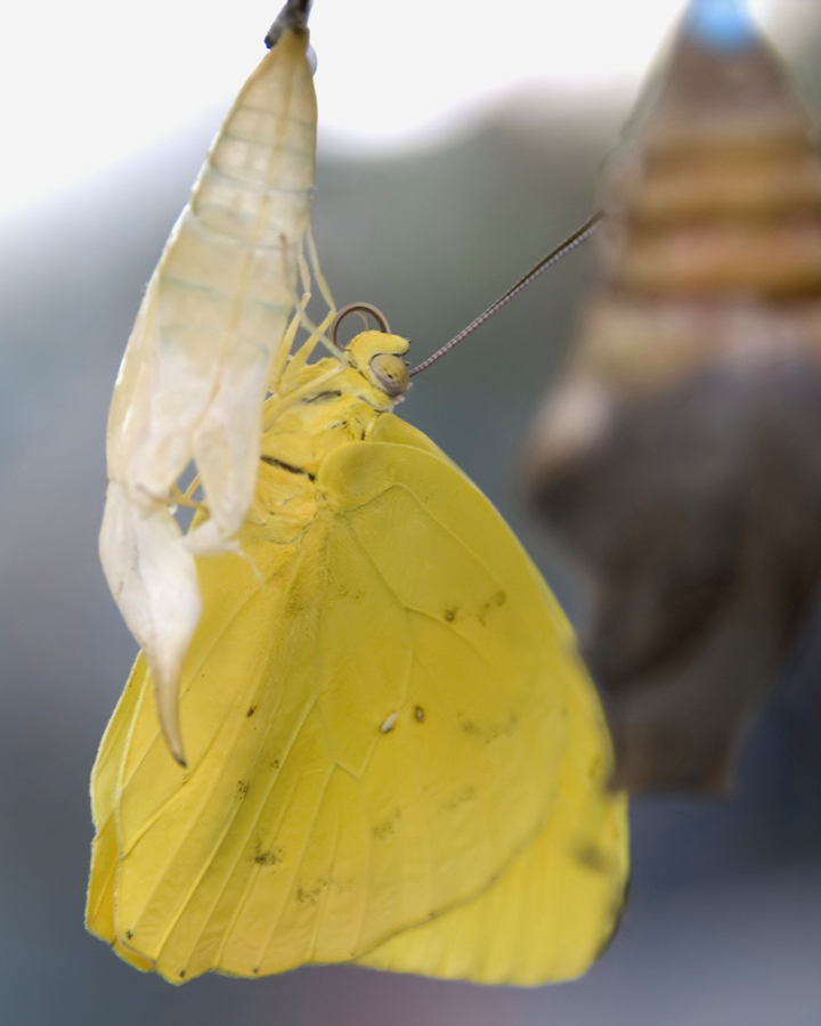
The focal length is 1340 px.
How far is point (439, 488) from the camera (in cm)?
9.2
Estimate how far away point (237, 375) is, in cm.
6.8
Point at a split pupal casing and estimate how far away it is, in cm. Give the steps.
Pixel: (209, 363)
Edges: (169, 744), (289, 21)
Apparent size = √((289 − 169)² + (744 − 21)²) = 733 px
Real size ≈ 3.7 cm
Depth = focal length × real size / apparent size = 1340 × 3.7 / 733 = 6.8 cm
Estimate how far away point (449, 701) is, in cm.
9.5
